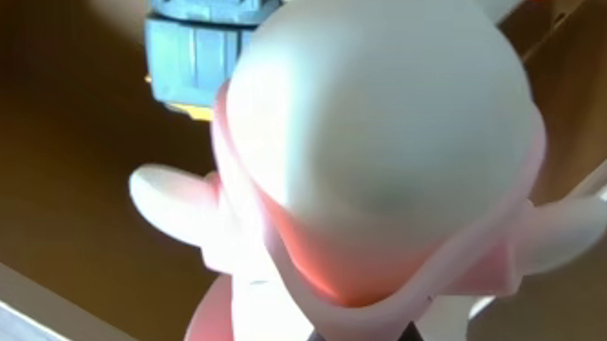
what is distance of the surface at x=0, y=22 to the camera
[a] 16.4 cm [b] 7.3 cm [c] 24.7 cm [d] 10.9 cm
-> [c] 24.7 cm
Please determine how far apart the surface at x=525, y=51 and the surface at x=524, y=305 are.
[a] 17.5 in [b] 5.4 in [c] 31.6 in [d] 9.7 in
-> [b] 5.4 in
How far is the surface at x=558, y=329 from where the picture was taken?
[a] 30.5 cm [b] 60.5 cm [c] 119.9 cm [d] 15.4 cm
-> [a] 30.5 cm
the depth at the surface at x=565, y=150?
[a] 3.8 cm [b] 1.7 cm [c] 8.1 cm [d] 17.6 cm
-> [d] 17.6 cm
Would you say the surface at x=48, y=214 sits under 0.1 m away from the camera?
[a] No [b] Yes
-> [a] No
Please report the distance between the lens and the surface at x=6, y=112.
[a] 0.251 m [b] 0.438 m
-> [a] 0.251 m
